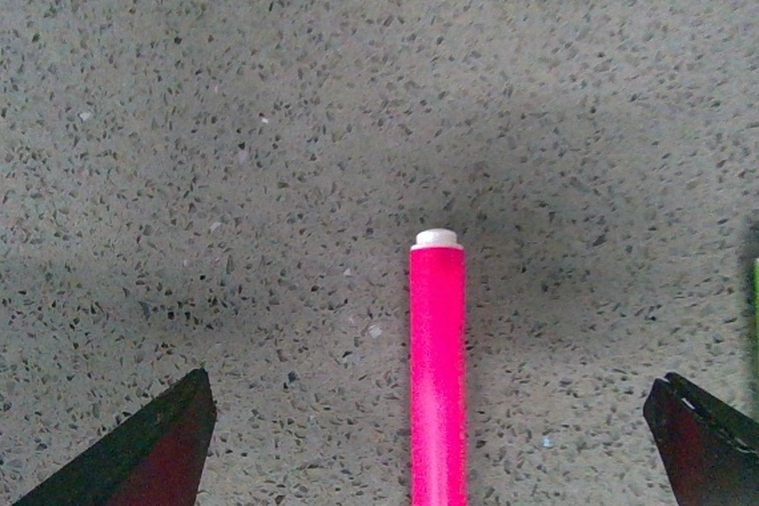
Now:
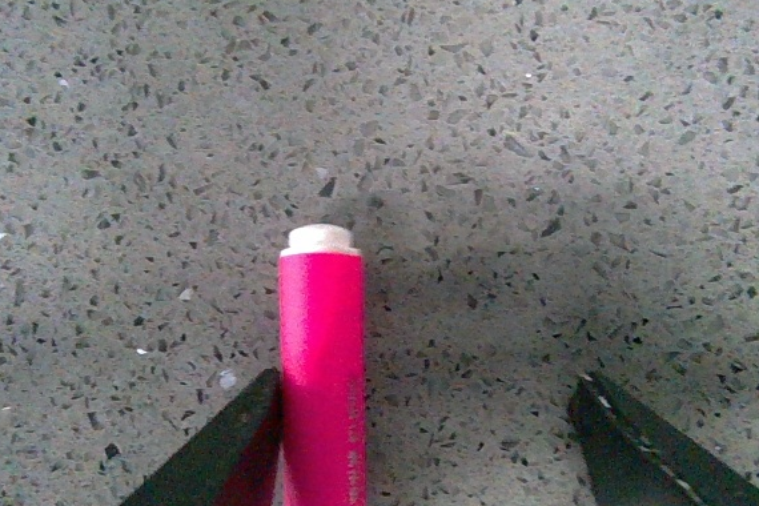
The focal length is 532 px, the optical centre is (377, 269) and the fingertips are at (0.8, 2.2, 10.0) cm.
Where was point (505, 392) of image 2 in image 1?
[564, 348]
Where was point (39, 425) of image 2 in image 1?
[241, 356]
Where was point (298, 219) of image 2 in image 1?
[428, 224]
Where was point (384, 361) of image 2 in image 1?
[483, 324]
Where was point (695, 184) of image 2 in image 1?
[696, 216]
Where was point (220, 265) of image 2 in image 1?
[373, 253]
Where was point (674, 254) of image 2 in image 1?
[680, 263]
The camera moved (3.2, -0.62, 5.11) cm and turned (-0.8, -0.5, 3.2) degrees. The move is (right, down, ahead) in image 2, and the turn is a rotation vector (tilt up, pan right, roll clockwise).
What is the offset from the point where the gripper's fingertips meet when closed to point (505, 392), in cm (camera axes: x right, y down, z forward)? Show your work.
Match in image 1: (564, 348)
Lens distortion: small
Without the rotation = (564, 348) rotated by (0.8, 0.5, -3.2) degrees = (573, 330)
Disparity in x = 573 - 505 = 68 px
Pixels from centre = 573 - 377 = 196 px
Depth = (focal length * move right - pixels from centre * move ahead) / disparity = (532 * 3.2 - 196 * 5.11) / 68 = (1702.4 - 1001.56) / 68 = 700.84 / 68 = 10.3 cm
Right of the camera = (x - centre x) * depth / focal length = (505 - 377) * 10.3 / 532 = 2.5 cm
Down from the camera = (y - centre y) * depth / focal length = (392 - 269) * 10.3 / 532 = 2.4 cm
Offset = (right, down, depth) - fingertips = (2.5, 2.4, 10.3) - (0.8, 2.2, 10.0) = (1.7, 0.2, 0.3) cm
Between the fingers? yes
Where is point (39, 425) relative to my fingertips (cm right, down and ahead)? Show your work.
Match in image 1: (241, 356)
Lens distortion: small
Without the rotation = (241, 356) rotated by (0.8, 0.5, -3.2) degrees = (251, 356)
Disparity in x = 251 - 39 = 212 px
Pixels from centre = 251 - 377 = -126 px
Depth = (focal length * move right - pixels from centre * move ahead) / disparity = (532 * 3.2 - (-126) * 5.11) / 212 = (1702.4 - (-643.86)) / 212 = 2346.26 / 212 = 11.1 cm
Right of the camera = (x - centre x) * depth / focal length = (39 - 377) * 11.1 / 532 = -7.1 cm
Down from the camera = (y - centre y) * depth / focal length = (425 - 269) * 11.1 / 532 = 3.3 cm
Offset = (right, down, depth) - fingertips = (-7.1, 3.3, 11.1) - (0.8, 2.2, 10.0) = (-7.9, 1.1, 1.1) cm
Between the fingers? no
